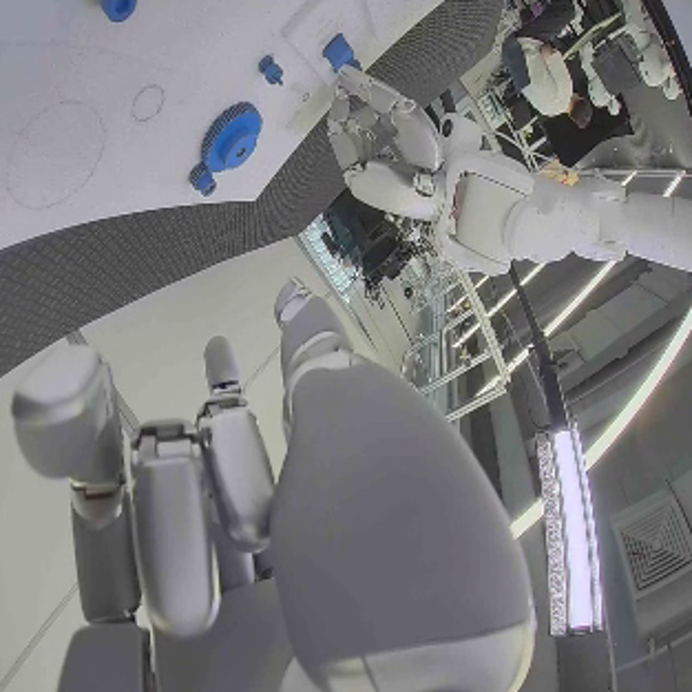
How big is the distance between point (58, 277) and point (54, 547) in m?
1.04

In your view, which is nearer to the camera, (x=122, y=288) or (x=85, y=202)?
(x=85, y=202)

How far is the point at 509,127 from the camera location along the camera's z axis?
3.85 meters

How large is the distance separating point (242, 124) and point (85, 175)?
0.14 m

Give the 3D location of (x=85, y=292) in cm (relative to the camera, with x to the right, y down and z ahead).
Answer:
(-26.7, -5.5, 23.7)

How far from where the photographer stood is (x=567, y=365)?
3307mm

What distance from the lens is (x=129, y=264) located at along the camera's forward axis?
0.28 m

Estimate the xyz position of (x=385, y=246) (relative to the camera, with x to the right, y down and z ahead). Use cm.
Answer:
(30.3, -59.9, 223.7)

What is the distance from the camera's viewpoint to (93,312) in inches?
10.85

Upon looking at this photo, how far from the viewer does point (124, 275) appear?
11.23 inches

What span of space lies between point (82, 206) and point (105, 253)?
7.4 cm

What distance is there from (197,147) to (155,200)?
0.06 metres

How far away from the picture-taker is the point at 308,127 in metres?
0.35

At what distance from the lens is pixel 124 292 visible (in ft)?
1.03

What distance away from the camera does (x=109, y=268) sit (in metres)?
0.25

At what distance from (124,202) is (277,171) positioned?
0.24 meters

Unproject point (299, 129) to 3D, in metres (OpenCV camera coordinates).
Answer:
(-0.052, -0.220, 0.344)

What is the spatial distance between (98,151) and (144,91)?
44 millimetres

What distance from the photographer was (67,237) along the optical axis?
0.547ft
